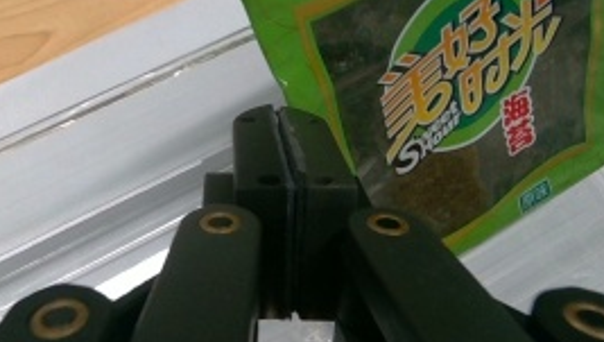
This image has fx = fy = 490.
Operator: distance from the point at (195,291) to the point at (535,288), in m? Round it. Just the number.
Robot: 0.17
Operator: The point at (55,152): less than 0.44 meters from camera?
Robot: Yes
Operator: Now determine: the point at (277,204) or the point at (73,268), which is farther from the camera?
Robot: point at (73,268)
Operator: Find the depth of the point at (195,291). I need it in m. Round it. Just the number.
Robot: 0.06
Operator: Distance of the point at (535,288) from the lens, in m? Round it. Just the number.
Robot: 0.19
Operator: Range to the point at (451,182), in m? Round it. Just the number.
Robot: 0.15
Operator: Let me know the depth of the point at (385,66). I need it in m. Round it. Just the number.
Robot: 0.12
